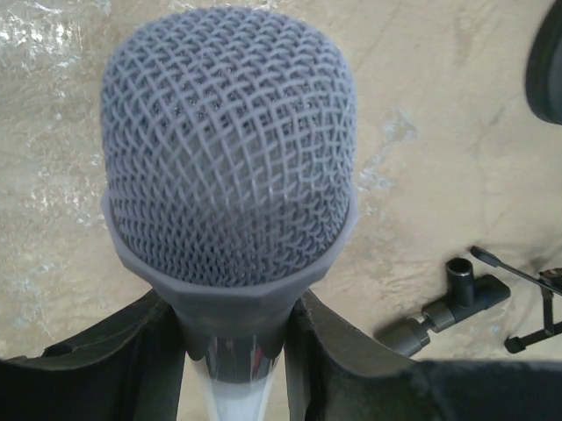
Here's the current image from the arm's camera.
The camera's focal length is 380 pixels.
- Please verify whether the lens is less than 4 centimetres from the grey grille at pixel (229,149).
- nope
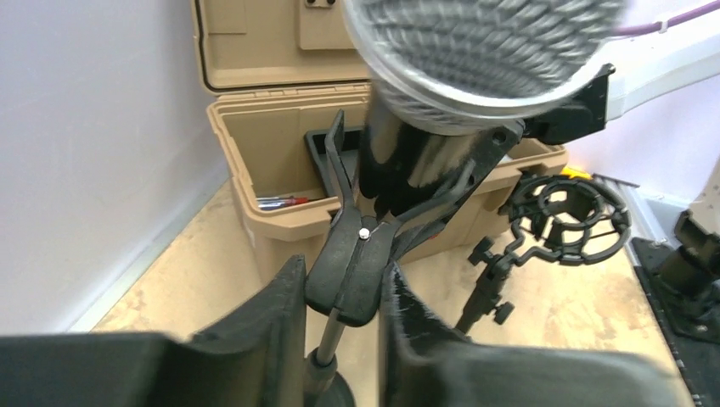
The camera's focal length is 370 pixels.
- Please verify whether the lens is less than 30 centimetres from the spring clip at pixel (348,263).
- yep
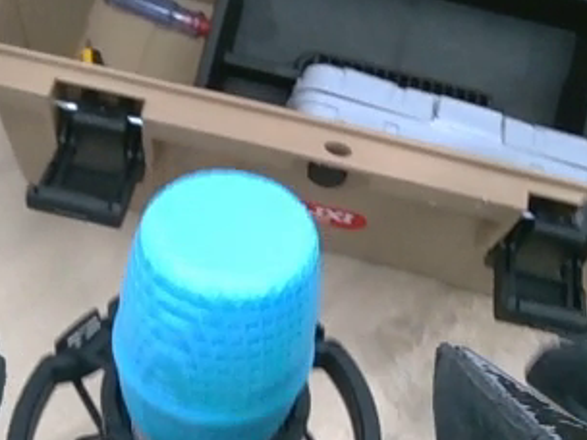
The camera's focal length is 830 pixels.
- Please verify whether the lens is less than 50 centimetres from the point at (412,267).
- nope
